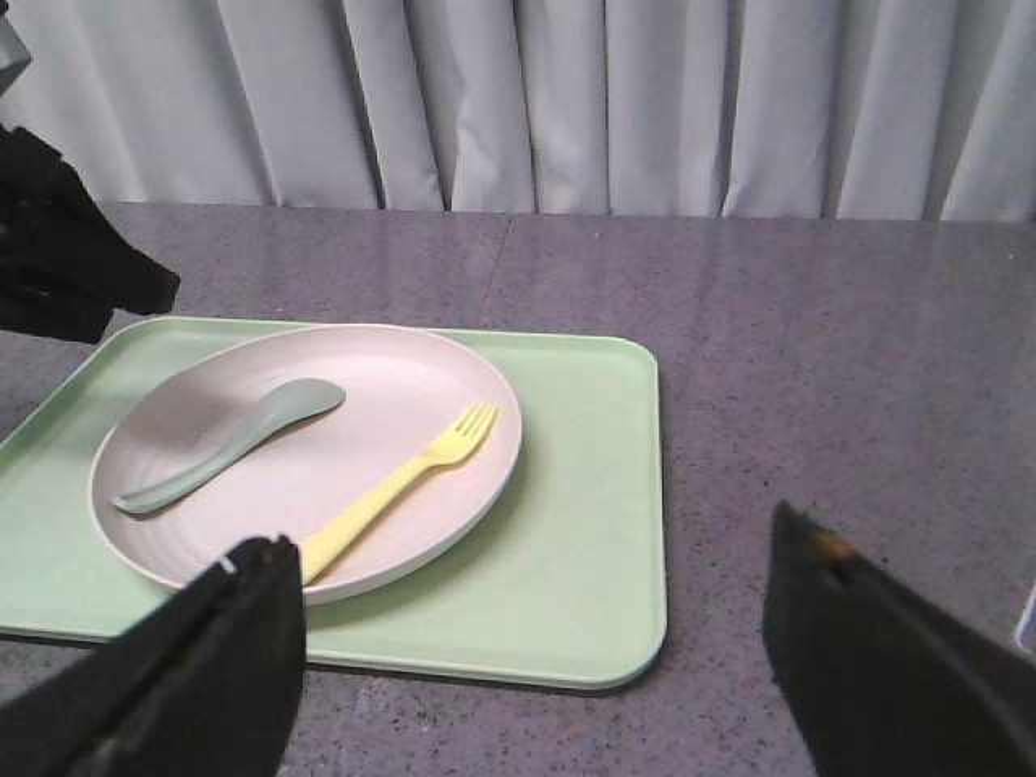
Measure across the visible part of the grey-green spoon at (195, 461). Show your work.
Real span ≈ 13.6 cm
Edge pixels: (117, 508), (331, 382)
Span in pixels = sqrt((331 - 117)^2 + (508 - 382)^2) = 248 px
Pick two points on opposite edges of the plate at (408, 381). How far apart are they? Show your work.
Real span ≈ 21.7 cm
Edge pixels: (92, 515), (520, 418)
Span in pixels = sqrt((520 - 92)^2 + (515 - 418)^2) = 439 px
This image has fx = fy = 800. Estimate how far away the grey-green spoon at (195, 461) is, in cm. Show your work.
Depth = focal length * real span / span in pixels = 800 * 13.6 / 248 = 43.9 cm
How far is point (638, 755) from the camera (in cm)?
30.9
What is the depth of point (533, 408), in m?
0.487
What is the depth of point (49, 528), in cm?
41.1
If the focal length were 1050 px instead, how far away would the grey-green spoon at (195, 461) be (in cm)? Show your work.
Depth = focal length * real span / span in pixels = 1050 * 13.6 / 248 = 57.6 cm
